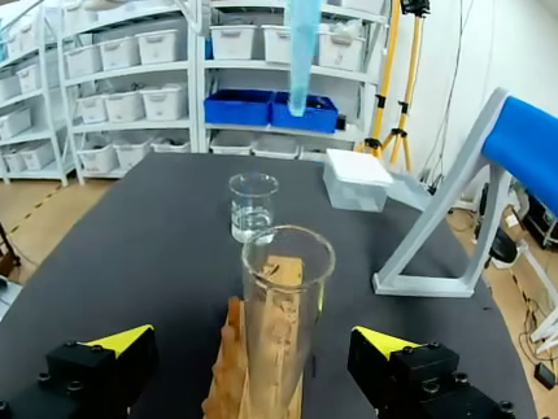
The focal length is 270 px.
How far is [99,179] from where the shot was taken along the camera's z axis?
2077 millimetres

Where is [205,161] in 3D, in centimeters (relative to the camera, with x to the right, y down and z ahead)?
(-16.9, -11.4, 61.6)

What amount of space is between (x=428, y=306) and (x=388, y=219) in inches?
7.71

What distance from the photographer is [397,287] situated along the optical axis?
0.313 m

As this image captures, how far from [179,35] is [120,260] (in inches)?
70.23

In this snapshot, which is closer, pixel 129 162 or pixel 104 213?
pixel 104 213

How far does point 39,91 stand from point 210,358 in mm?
2573

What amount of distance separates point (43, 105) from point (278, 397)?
3.460 m

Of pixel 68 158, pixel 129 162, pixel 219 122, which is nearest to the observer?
pixel 219 122

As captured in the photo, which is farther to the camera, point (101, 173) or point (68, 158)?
point (68, 158)

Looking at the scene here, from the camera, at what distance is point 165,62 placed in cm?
154.2

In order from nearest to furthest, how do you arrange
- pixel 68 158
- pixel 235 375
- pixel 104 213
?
pixel 235 375 < pixel 104 213 < pixel 68 158

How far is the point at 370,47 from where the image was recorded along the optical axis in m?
1.711

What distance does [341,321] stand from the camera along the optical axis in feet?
0.917

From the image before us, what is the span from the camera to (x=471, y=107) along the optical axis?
1976mm

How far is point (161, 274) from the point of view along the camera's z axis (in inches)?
12.29

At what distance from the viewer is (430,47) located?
1755 millimetres

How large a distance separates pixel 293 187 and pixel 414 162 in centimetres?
222.4

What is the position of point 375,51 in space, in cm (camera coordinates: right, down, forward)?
(73.5, -118.4, 170.5)

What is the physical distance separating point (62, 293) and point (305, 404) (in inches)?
12.40

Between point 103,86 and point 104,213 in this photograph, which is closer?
point 104,213

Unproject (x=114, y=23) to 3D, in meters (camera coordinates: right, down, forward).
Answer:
(-1.136, -1.403, 1.388)

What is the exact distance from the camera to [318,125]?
1.653 metres
